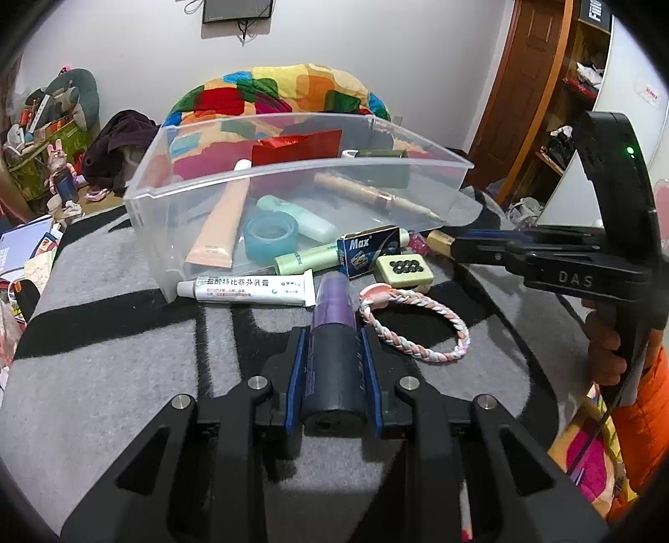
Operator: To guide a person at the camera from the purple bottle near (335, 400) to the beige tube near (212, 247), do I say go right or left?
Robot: Left.
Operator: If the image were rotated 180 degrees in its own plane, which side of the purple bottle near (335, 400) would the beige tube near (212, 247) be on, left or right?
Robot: Right.
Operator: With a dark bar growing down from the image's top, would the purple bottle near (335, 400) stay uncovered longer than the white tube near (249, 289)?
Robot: Yes.
